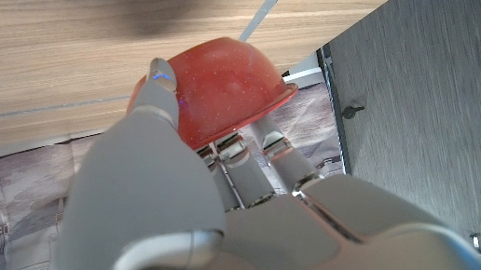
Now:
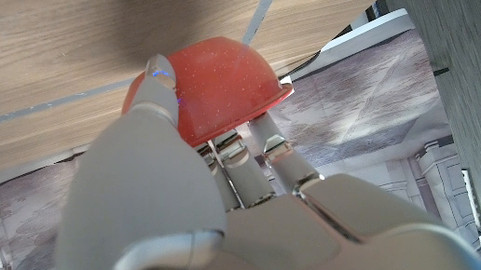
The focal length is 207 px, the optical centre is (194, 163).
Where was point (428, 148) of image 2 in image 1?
[325, 163]
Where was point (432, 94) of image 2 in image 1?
[331, 127]
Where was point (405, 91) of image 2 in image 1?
[316, 123]
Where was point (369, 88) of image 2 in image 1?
[295, 118]
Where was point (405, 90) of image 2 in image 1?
[316, 122]
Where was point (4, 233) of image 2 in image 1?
[2, 198]
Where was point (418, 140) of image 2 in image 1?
[320, 156]
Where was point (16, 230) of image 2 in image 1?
[14, 196]
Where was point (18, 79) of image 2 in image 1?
[69, 90]
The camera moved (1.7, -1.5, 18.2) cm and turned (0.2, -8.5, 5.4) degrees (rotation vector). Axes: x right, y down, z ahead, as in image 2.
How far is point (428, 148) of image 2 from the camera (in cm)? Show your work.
Match in image 1: (325, 163)
Lens distortion: small
Corrected for the turn = (325, 163) rotated by (-0.2, 8.5, -5.4) degrees = (372, 148)
Parallax in x = 372 - 428 = -56 px
Pixels from centre = 372 - 194 = 178 px
Depth = (focal length * move right - pixels from centre * move ahead) / parallax = (207 * 1.7 - 178 * 18.2) / (-56) = (351.9 - 3239.6) / (-56) = -2887.7 / (-56) = 51.6 cm
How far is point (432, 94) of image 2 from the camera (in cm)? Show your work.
Match in image 1: (331, 127)
Lens distortion: small, but non-square pixels can throw off triangulation
Estimated depth ~ 52.2 cm
